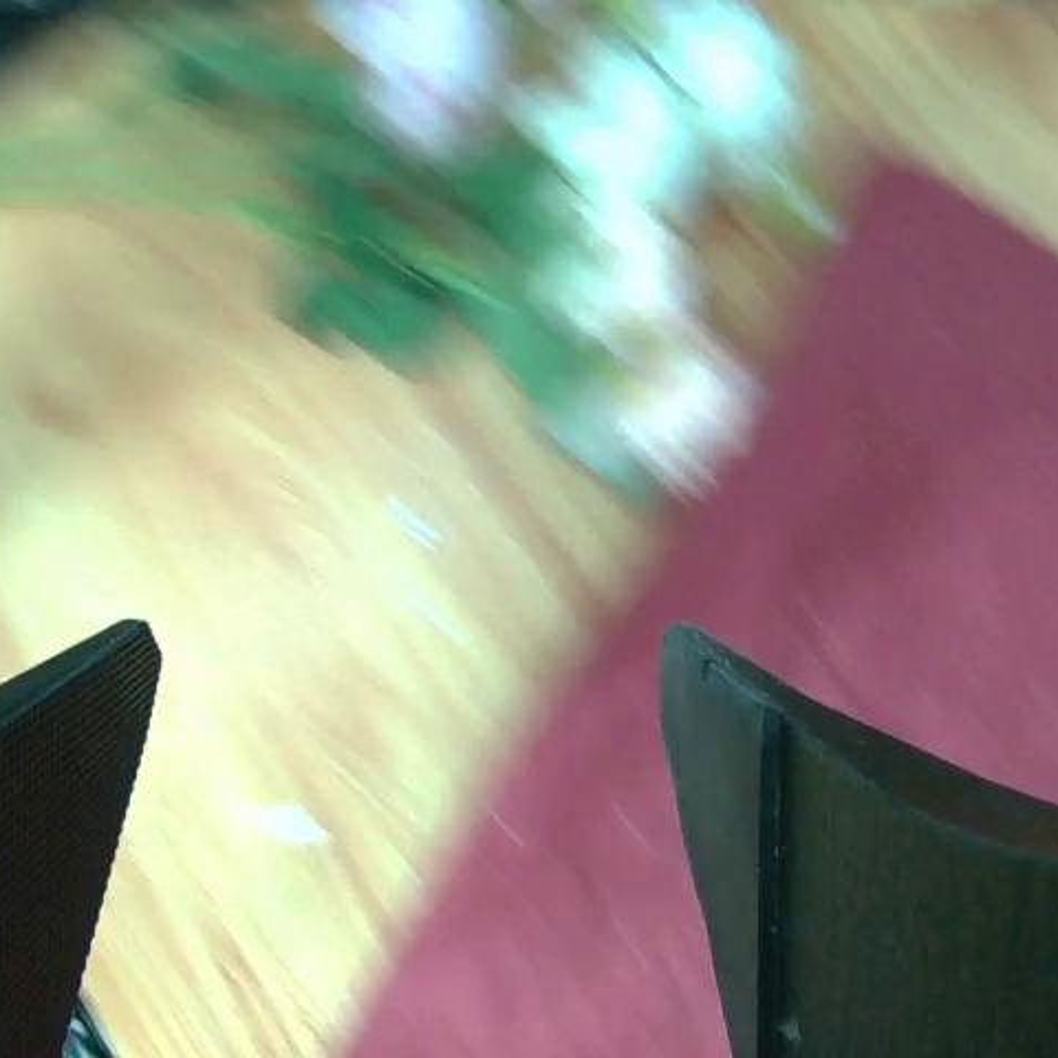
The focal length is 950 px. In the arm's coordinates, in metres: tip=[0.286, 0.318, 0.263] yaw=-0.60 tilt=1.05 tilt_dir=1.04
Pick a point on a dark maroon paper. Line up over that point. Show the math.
Dark maroon paper: pixel (1039, 552)
Spot straight below the gripper: (498, 673)
Offset right in the image ≈ 0.187 m
Offset up in the image ≈ 0.041 m
Image right, in the arm's axes = (cos(yaw), sin(yaw)) = (cos(-0.60), sin(-0.60)) = (0.825, -0.565)
Image up, in the arm's axes = (-sin(yaw), cos(yaw)) = (0.565, 0.825)
Move = offset right × image right + offset up × image up = 0.187 × (0.825, -0.565) + 0.041 × (0.565, 0.825) = (0.177, -0.072) m
Target = tip + move = (0.286, 0.318) + (0.177, -0.072) = (0.463, 0.246) m
Length of the move = √(0.177² + (-0.072)²) = 0.191 m
Already lined up (within 0.02 m)? 0.191 ≥ 0.02, so no
